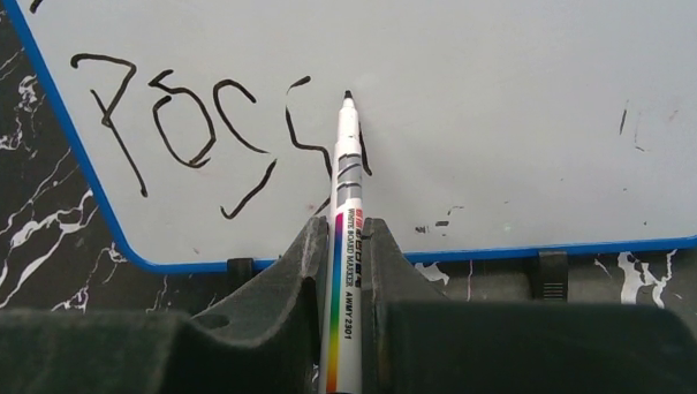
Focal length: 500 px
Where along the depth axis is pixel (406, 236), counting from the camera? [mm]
239 mm
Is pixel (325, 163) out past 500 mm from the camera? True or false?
false
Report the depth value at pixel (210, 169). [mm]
235 mm
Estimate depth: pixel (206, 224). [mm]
252 mm
